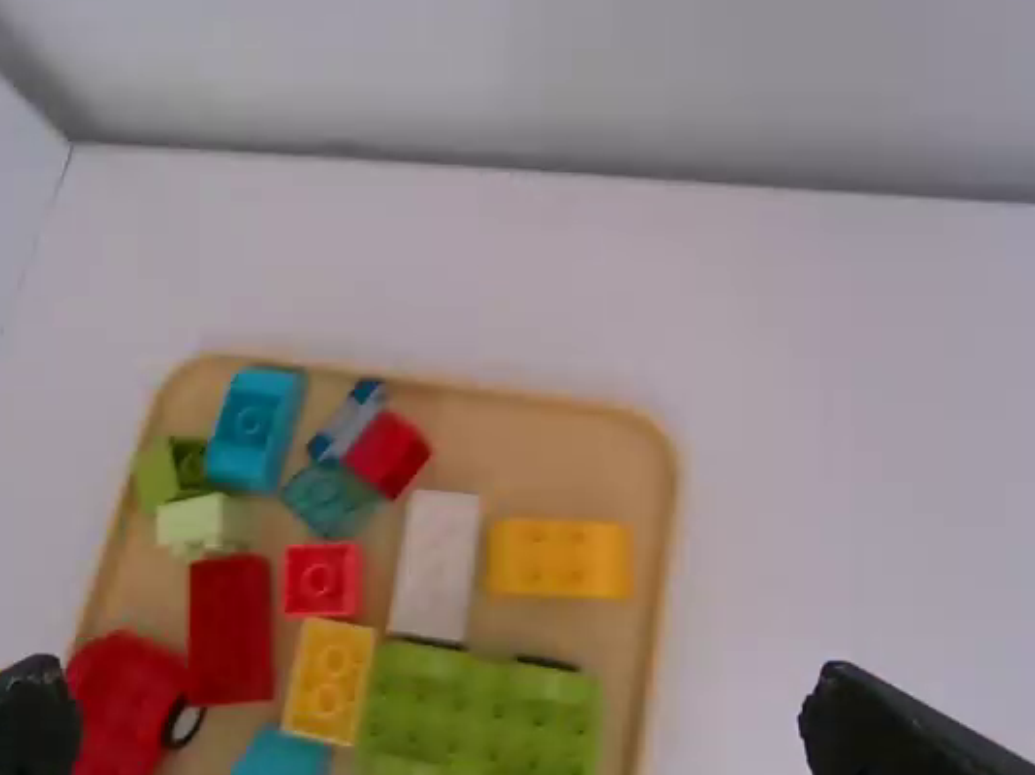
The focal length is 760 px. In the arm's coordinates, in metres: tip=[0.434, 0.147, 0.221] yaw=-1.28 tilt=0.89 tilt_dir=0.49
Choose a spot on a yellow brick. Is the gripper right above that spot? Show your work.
Yellow brick: pixel (559, 558)
Going straight down, the gripper lands at: (574, 740)
Offset right in the picture ~ -0.001 m
Offset up in the picture ~ 0.071 m
Picture right, in the arm's axes = (cos(yaw), sin(yaw)) = (cos(-1.28), sin(-1.28)) = (0.287, -0.958)
Picture up, in the arm's axes = (-sin(yaw), cos(yaw)) = (0.958, 0.287)
Move = offset right * picture right + offset up * picture up = -0.001 * (0.287, -0.958) + 0.071 * (0.958, 0.287) = (0.068, 0.021) m
Target = tip + move = (0.434, 0.147) + (0.068, 0.021) = (0.502, 0.168) m
Length of the move = sqrt(0.068**2 + 0.021**2) = 0.071 m
Lined up (within 0.02 m)? 0.071 >= 0.02, so no
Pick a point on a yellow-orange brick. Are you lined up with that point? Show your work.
Yellow-orange brick: pixel (330, 681)
Going straight down, the gripper lands at: (574, 740)
Offset right in the picture ~ -0.100 m
Offset up in the picture ~ 0.025 m
Picture right, in the arm's axes = (cos(yaw), sin(yaw)) = (cos(-1.28), sin(-1.28)) = (0.287, -0.958)
Picture up, in the arm's axes = (-sin(yaw), cos(yaw)) = (0.958, 0.287)
Move = offset right * picture right + offset up * picture up = -0.100 * (0.287, -0.958) + 0.025 * (0.958, 0.287) = (-0.005, 0.103) m
Target = tip + move = (0.434, 0.147) + (-0.005, 0.103) = (0.429, 0.250) m
Length of the move = sqrt((-0.005)**2 + 0.103**2) = 0.103 m
Lined up (within 0.02 m)? 0.103 >= 0.02, so no
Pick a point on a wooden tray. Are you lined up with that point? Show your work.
Wooden tray: pixel (642, 539)
Going straight down, the gripper lands at: (574, 740)
Offset right in the picture ~ 0.035 m
Offset up in the picture ~ 0.081 m
Picture right, in the arm's axes = (cos(yaw), sin(yaw)) = (cos(-1.28), sin(-1.28)) = (0.287, -0.958)
Picture up, in the arm's axes = (-sin(yaw), cos(yaw)) = (0.958, 0.287)
Move = offset right * picture right + offset up * picture up = 0.035 * (0.287, -0.958) + 0.081 * (0.958, 0.287) = (0.088, -0.010) m
Target = tip + move = (0.434, 0.147) + (0.088, -0.010) = (0.522, 0.137) m
Length of the move = sqrt(0.088**2 + (-0.010)**2) = 0.089 m
Lined up (within 0.02 m)? 0.089 >= 0.02, so no
